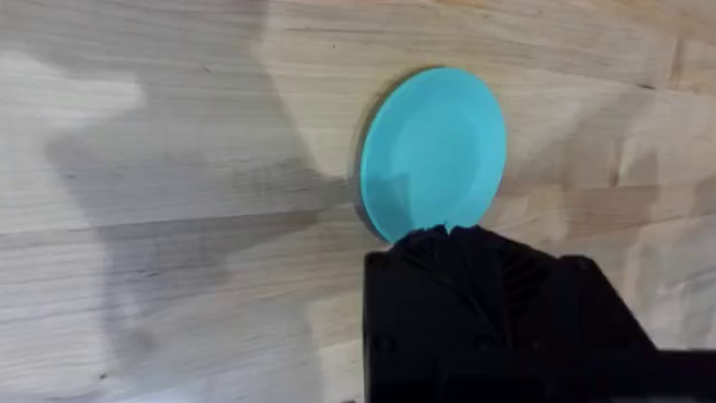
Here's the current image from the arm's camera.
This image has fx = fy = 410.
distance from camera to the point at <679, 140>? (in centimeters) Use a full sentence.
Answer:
The z-distance from the camera to the point at <679, 140> is 42.3 cm.
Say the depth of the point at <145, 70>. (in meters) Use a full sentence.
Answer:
The point at <145, 70> has a depth from the camera of 0.172 m.
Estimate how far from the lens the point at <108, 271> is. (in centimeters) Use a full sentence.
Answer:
The camera is separated from the point at <108, 271> by 18.5 cm.
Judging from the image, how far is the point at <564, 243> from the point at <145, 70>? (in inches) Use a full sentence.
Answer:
The straight-line distance between the point at <564, 243> and the point at <145, 70> is 13.7 in.
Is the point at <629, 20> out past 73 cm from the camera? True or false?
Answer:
false
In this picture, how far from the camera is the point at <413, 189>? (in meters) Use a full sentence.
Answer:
The point at <413, 189> is at a depth of 0.256 m.
